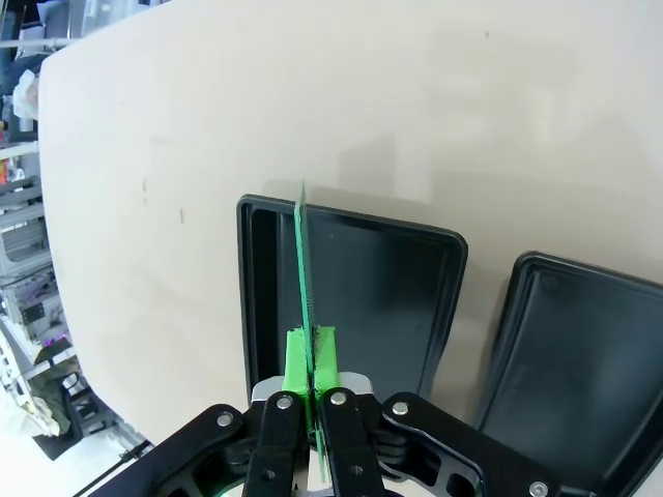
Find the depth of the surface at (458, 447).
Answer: 84 millimeters.
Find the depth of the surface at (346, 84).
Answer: 205 millimeters.
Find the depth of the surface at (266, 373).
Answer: 284 millimeters.
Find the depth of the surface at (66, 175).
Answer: 399 millimeters.
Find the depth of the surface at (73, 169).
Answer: 386 millimeters.
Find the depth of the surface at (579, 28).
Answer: 135 millimeters.
